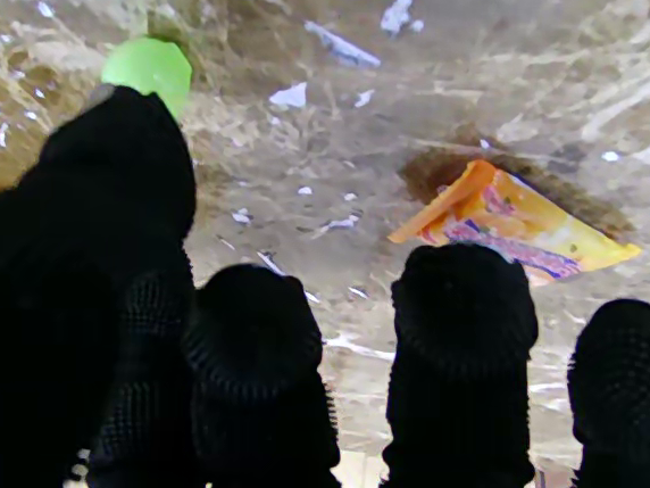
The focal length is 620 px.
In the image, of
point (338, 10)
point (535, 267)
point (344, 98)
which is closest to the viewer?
point (338, 10)

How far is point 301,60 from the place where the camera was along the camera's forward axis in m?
0.14

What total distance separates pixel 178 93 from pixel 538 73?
7.7 cm

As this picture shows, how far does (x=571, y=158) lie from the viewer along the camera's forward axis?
15.9cm

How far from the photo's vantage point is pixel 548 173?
165 mm

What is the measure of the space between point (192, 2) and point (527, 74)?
0.07 metres

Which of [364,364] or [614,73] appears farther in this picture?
[364,364]

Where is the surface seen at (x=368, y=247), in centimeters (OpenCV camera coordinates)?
(1.4, 0.2, 20.8)

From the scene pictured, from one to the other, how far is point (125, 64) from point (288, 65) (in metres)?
0.04

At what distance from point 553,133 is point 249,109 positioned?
72mm

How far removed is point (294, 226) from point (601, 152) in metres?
0.09

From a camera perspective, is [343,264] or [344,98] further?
[343,264]

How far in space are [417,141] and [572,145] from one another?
36 mm

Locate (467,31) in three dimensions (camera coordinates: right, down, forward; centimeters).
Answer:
(2.8, -4.2, 13.0)

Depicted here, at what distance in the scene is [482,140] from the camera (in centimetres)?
15.7

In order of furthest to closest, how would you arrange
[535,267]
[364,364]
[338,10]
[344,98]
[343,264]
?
[364,364] > [343,264] > [535,267] > [344,98] > [338,10]

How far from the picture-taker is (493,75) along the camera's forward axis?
0.14 m

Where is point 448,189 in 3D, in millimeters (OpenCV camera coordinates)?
(30, -13, 161)

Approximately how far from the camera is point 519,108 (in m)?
0.15

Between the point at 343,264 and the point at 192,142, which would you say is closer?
the point at 192,142

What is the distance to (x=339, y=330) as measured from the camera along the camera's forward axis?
0.901 feet

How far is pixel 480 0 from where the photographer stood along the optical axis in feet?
0.40

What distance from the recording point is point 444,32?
0.13 m
